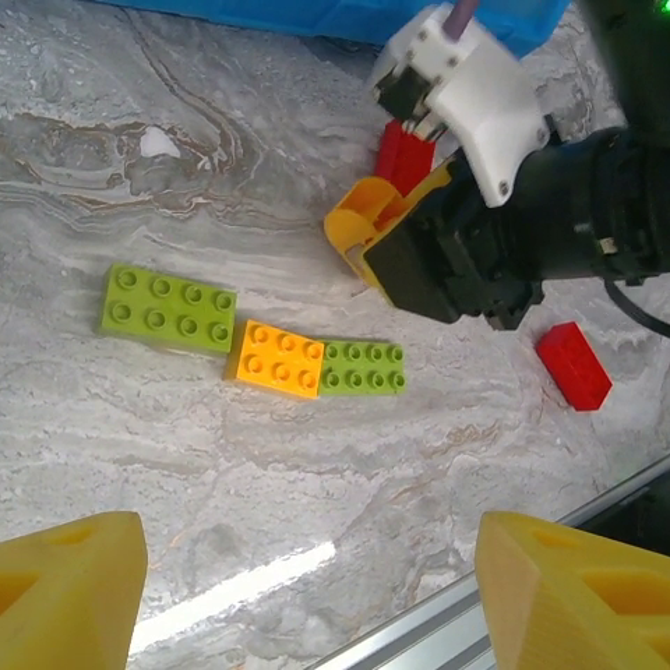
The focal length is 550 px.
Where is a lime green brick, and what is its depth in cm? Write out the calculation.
Position in the image: (154, 307)
Edges: (104, 297), (233, 321)
Apparent size = √((233 - 104)² + (321 - 297)²) = 131 px
Real size ≈ 6.3 cm
Depth = focal length · real size / apparent size = 550 · 6.3 / 131 = 26.5 cm
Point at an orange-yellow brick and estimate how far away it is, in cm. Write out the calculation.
Position in the image: (275, 359)
Edges: (232, 348), (320, 370)
Apparent size = √((320 - 232)² + (370 - 348)²) = 91 px
Real size ≈ 5.0 cm
Depth = focal length · real size / apparent size = 550 · 5.0 / 91 = 30.2 cm
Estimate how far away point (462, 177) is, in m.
0.240
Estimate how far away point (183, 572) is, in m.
0.264
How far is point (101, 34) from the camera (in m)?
0.290
